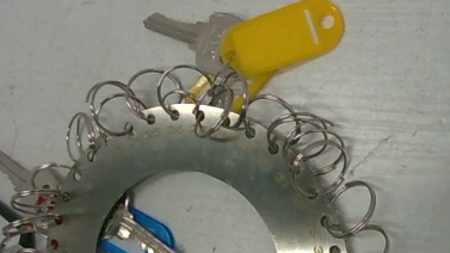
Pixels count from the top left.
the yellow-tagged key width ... 21 mm
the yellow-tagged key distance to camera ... 172 mm
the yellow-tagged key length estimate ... 48 mm
